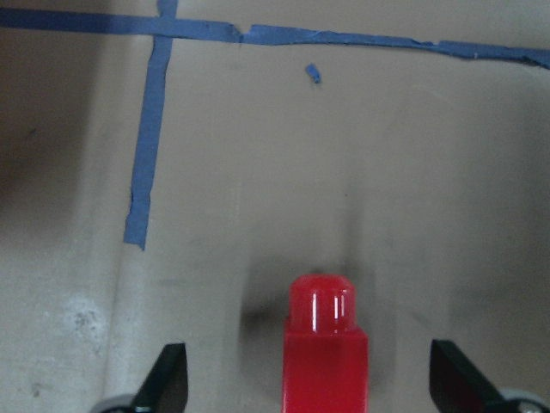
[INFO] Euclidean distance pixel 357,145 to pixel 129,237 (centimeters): 11
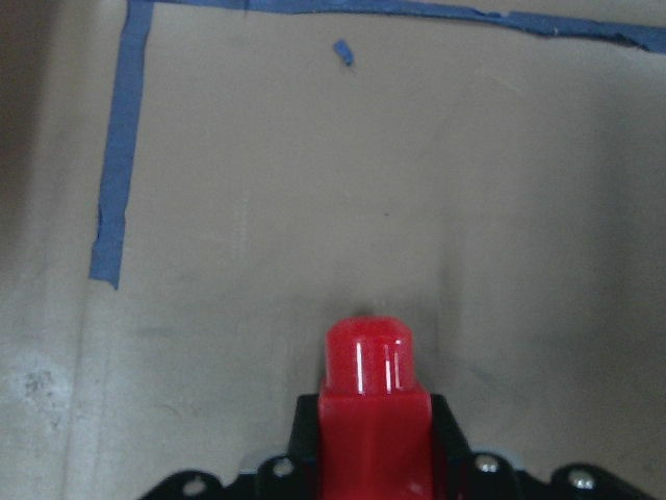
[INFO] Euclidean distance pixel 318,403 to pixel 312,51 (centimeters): 12
